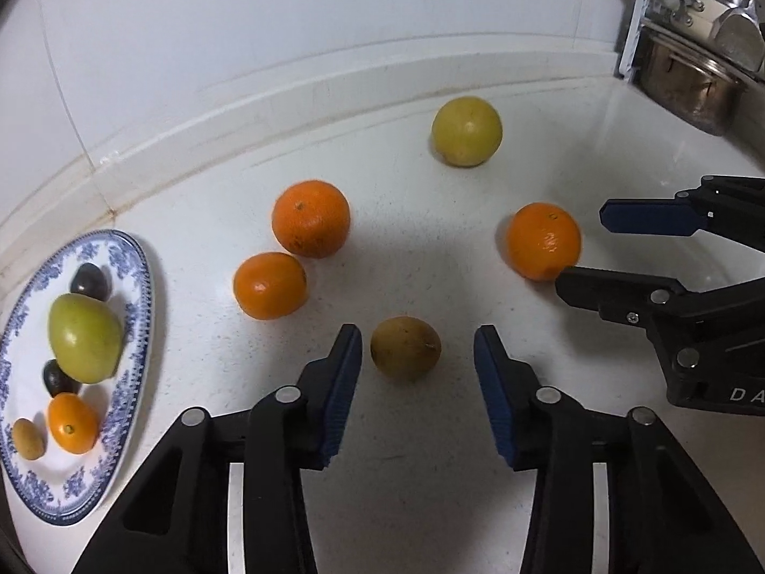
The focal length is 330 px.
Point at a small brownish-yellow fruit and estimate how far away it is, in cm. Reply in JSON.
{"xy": [405, 349], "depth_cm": 11.8}
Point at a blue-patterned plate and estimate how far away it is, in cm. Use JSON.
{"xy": [135, 270], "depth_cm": 14.7}
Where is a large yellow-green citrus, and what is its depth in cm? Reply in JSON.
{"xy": [467, 131], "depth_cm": 20.1}
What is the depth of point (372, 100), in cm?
28.1
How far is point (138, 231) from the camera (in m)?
0.186
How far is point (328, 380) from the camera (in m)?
0.083
